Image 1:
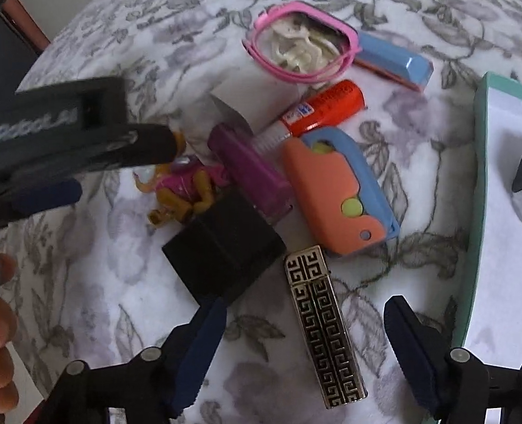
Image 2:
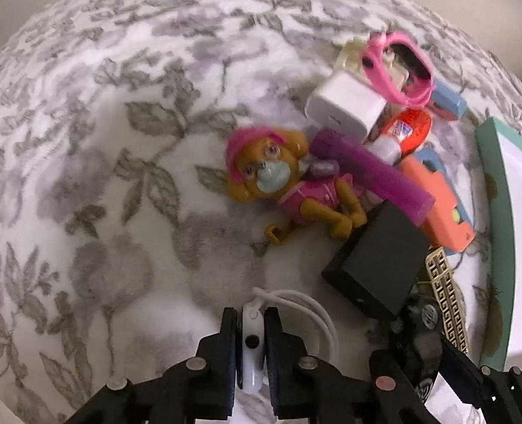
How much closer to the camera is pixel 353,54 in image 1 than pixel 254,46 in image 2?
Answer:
45 mm
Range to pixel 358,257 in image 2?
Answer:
110 mm
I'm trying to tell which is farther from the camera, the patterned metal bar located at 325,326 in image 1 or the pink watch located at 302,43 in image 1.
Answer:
the pink watch
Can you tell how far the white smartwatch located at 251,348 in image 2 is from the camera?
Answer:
94 mm
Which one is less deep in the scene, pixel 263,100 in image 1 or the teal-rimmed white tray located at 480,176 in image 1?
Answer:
the teal-rimmed white tray located at 480,176 in image 1
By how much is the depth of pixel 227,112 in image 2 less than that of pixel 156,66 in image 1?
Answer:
83 mm
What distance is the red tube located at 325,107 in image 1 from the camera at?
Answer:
152 mm
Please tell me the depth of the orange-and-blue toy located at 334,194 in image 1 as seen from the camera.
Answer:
133 mm
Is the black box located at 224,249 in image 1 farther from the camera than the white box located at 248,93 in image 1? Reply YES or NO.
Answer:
NO
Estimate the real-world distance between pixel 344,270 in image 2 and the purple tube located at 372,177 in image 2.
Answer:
59 mm
